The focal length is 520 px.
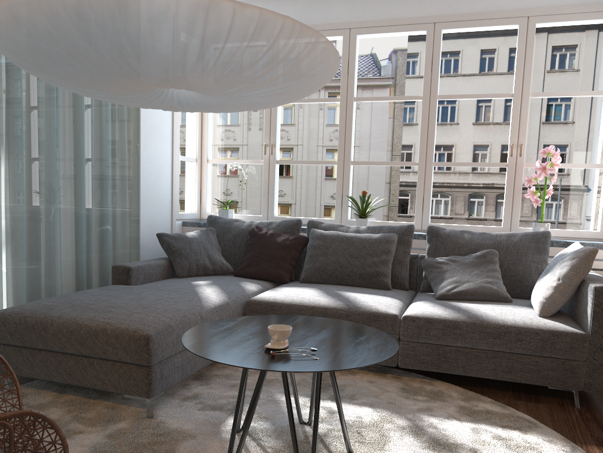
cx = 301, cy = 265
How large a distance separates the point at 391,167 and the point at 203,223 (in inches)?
2200

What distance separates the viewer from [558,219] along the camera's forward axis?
168 feet

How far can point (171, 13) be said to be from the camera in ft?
5.39

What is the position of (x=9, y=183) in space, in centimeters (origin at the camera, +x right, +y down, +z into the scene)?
(-163, -46, 291)

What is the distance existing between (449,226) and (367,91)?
58.0 m

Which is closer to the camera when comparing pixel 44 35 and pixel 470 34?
pixel 44 35

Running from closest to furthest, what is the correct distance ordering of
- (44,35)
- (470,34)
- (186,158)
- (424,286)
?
(44,35)
(424,286)
(186,158)
(470,34)

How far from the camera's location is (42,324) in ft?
8.15

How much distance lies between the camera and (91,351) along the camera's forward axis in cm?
240

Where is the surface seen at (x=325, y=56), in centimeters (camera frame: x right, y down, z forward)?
(10, -83, 206)

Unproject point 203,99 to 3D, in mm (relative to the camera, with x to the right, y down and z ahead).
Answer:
(-457, -774, 2427)

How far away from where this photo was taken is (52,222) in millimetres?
3226

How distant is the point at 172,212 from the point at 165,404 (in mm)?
2314

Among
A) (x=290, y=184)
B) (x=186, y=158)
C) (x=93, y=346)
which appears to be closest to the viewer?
(x=93, y=346)

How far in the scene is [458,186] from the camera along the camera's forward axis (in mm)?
56192

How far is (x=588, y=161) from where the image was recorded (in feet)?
163

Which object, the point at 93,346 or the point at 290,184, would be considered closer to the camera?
the point at 93,346

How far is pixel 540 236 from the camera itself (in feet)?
11.6

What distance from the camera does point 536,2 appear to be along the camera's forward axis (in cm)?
392

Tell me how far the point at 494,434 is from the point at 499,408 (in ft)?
1.13

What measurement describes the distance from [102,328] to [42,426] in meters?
1.06

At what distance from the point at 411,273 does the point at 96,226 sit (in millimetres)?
2268

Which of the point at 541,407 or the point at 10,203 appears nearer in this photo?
the point at 541,407
